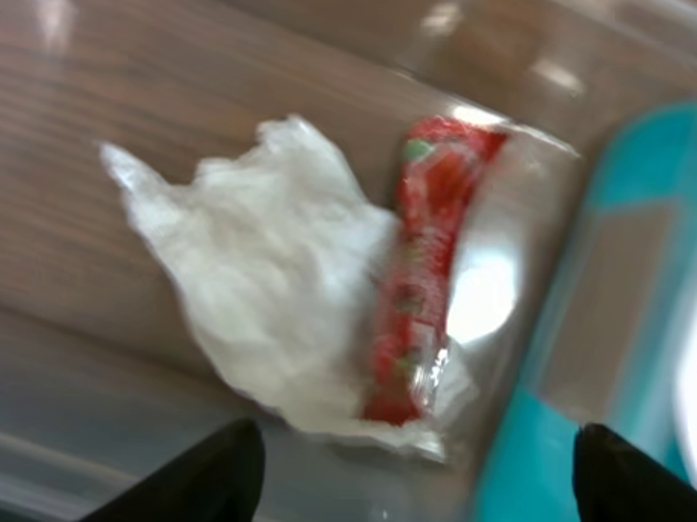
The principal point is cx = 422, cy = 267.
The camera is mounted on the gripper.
Please provide the x, y, z coordinates, in m, of the red wrapper in a frame centered at the closed fingertips of the gripper and aligned with the camera (x forward, y right, z up).

0.121, 0.015, 0.087

Where does the white tissue lie, in m, relative to the point between the gripper's closed fingertips? Use camera axes x forward, y right, z up.

0.089, -0.055, 0.046

